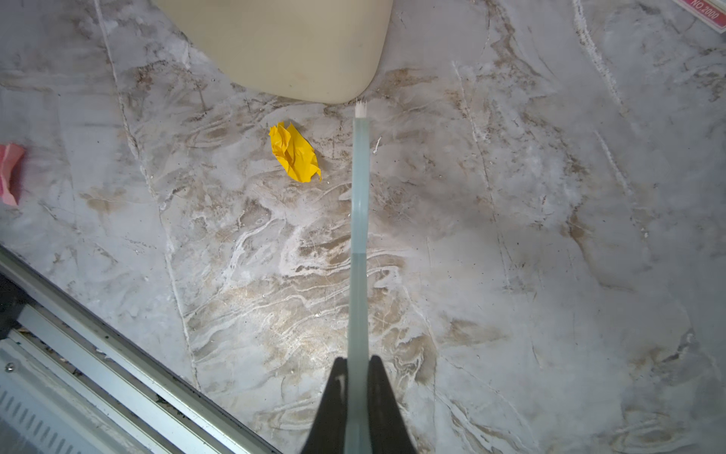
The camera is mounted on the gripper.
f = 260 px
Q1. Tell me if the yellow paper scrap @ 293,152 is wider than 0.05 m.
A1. Nope.

